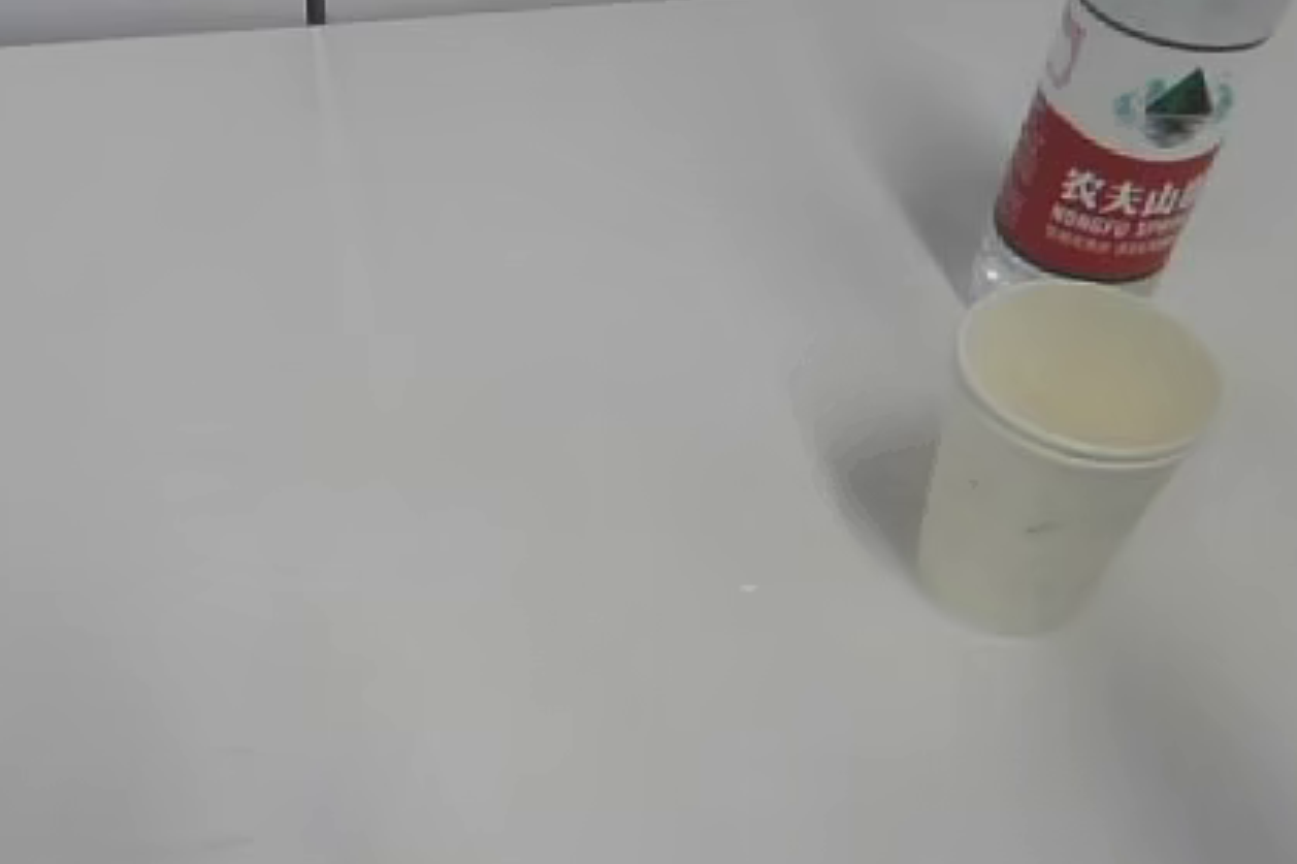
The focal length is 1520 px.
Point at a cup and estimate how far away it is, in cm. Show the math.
Location: (1057, 453)
Endpoints: (1034, 634), (1103, 288)
Span in pixels = √((1103 - 1034)² + (634 - 288)²) = 353 px
Actual span ≈ 10.0 cm
Distance = focal length · actual span / span in pixels = 1520 · 10.0 / 353 = 43.1 cm
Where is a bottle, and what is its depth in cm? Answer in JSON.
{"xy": [1128, 131], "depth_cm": 48.7}
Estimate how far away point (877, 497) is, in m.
0.492
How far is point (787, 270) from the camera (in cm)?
57.7
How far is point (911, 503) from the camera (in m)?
0.490
